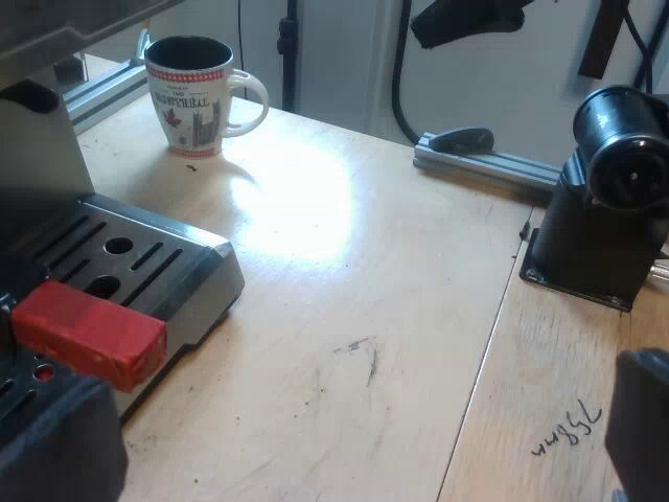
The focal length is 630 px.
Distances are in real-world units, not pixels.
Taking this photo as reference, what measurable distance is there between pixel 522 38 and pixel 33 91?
1217 millimetres

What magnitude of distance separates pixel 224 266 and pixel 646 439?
377 millimetres

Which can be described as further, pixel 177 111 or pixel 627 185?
pixel 177 111

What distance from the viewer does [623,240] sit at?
49.2 cm

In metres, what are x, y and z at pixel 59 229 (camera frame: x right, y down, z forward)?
(-0.200, -0.026, 0.451)

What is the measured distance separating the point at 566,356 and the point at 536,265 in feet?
0.32

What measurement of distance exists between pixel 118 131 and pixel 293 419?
0.41 m

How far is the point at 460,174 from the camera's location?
66.5 centimetres

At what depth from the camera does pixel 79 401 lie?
0.10 m

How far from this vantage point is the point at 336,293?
0.51m

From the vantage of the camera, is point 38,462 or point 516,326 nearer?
point 38,462

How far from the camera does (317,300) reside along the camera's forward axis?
0.50 m

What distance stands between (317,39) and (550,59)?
509 millimetres

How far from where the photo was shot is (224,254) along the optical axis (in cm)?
45.6

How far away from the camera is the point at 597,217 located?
0.49 metres

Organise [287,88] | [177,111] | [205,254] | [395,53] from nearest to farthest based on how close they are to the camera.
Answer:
[205,254] < [177,111] < [287,88] < [395,53]

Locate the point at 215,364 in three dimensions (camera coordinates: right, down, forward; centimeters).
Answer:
(-8.8, 6.8, 44.2)

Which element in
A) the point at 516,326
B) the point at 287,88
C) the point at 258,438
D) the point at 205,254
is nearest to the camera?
the point at 258,438

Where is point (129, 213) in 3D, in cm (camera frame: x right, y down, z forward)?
(-16.0, -4.0, 47.7)

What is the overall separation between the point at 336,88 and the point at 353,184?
3.010ft

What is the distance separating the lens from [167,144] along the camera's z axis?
2.166ft

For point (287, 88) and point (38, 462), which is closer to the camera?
point (38, 462)

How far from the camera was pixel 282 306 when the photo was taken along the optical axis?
19.42 inches
